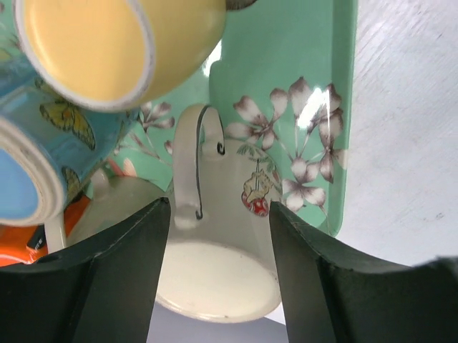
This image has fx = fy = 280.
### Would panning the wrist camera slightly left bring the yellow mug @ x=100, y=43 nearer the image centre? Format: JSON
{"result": "yes"}

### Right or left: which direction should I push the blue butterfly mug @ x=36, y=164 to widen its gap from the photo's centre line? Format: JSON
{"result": "left"}

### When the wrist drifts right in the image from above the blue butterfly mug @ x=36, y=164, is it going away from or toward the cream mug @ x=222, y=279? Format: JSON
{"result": "toward"}

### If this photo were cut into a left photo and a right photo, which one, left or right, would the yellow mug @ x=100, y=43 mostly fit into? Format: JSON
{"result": "left"}

